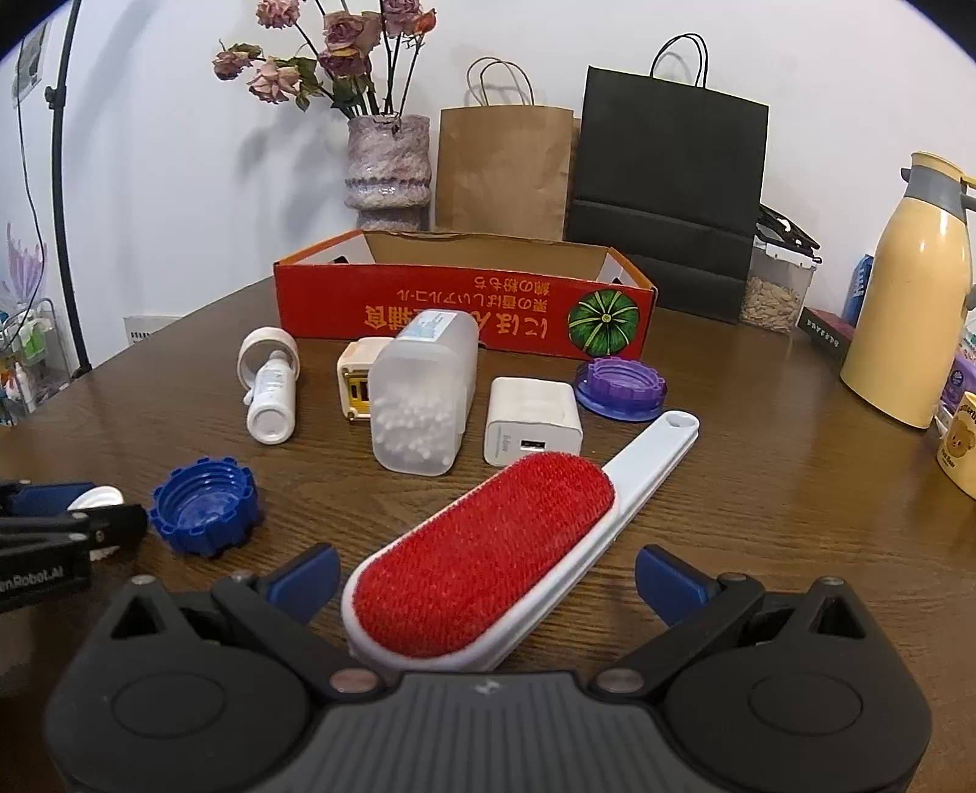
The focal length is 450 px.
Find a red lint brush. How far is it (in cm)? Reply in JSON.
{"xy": [488, 549], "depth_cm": 15.4}
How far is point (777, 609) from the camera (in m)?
0.075
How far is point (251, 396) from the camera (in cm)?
26.4
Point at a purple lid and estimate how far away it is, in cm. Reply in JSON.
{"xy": [621, 388], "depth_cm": 28.6}
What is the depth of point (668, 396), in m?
0.336
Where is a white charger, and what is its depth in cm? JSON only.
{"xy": [532, 421], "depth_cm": 23.1}
